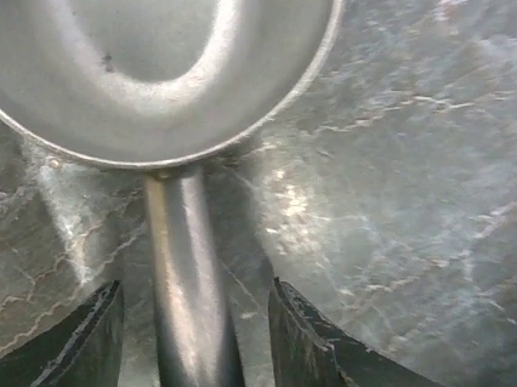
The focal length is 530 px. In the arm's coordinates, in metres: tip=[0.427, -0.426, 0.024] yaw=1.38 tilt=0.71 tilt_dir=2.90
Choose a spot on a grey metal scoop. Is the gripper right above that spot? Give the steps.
Grey metal scoop: at (138, 43)
Going straight down, the gripper lands at: (196, 294)
Error right in the image ≈ -0.015 m
Error up in the image ≈ 0.068 m
Image right, in the arm's axes = (cos(yaw), sin(yaw)) = (cos(1.38), sin(1.38)) = (0.190, 0.982)
Image up, in the arm's axes = (-sin(yaw), cos(yaw)) = (-0.982, 0.190)
Move = error right × image right + error up × image up = -0.015 × (0.190, 0.982) + 0.068 × (-0.982, 0.190) = (-0.070, -0.002) m
Goal = tip + move = (0.427, -0.426) + (-0.070, -0.002) = (0.357, -0.428) m
Length of the move = √((-0.070)² + (-0.002)²) = 0.070 m
Lined up (within 0.02 m)? 0.070 ≥ 0.02, so no
